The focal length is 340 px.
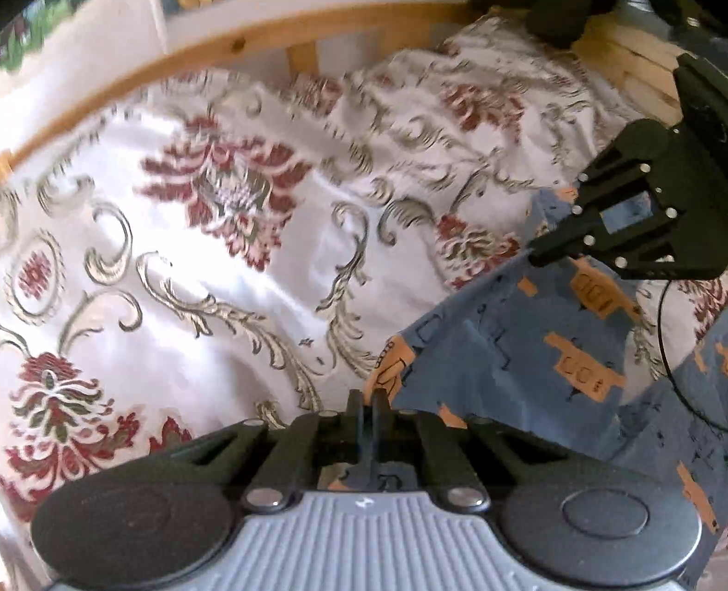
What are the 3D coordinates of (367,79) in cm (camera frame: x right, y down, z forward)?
(0.5, -35.5, 48.0)

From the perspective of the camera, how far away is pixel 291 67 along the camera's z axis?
1.548 feet

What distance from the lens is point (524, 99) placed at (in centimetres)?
43.5

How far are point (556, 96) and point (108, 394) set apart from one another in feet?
2.162

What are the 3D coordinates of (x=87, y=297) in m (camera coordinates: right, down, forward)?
(-0.194, -0.002, 0.182)

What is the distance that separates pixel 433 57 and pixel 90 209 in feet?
1.948

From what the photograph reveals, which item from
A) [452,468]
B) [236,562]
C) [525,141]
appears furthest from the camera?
[525,141]

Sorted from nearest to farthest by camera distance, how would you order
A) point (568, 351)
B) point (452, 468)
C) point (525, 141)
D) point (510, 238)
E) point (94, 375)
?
point (452, 468) < point (94, 375) < point (568, 351) < point (510, 238) < point (525, 141)

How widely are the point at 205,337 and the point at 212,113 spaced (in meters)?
0.262

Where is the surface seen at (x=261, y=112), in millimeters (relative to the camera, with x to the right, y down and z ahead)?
(-117, -212, 340)

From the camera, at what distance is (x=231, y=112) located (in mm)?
324

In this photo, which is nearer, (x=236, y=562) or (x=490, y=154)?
(x=236, y=562)

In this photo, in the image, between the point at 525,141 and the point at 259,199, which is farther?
the point at 525,141

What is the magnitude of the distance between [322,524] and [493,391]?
22.3cm

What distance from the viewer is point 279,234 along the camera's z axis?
291 mm

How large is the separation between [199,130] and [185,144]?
2.9cm

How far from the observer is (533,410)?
23.4cm

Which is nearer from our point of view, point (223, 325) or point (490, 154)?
point (223, 325)

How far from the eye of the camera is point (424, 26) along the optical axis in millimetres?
537

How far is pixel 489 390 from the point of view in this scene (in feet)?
0.793

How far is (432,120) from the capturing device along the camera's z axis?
38.9 centimetres

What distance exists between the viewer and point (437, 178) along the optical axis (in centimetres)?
34.4

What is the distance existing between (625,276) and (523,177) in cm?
27.9
